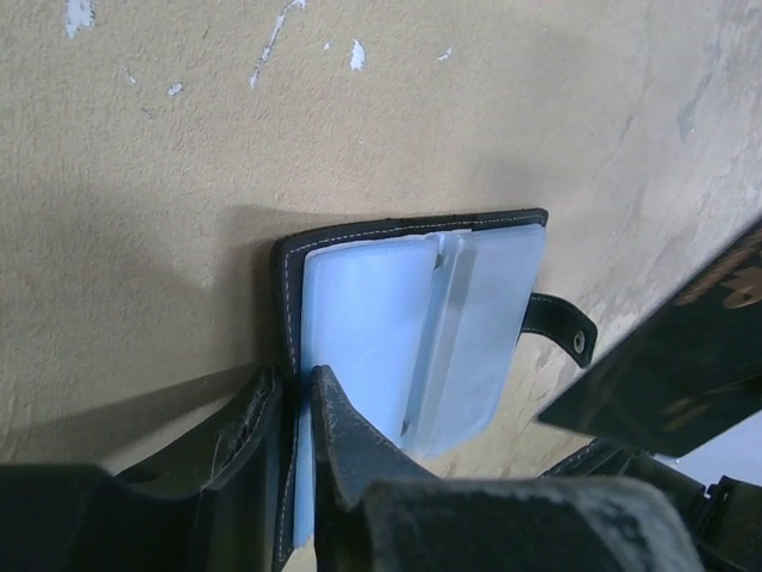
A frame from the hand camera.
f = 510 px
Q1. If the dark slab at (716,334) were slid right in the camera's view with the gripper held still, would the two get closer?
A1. no

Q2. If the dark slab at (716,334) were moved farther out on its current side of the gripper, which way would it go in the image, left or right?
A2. right

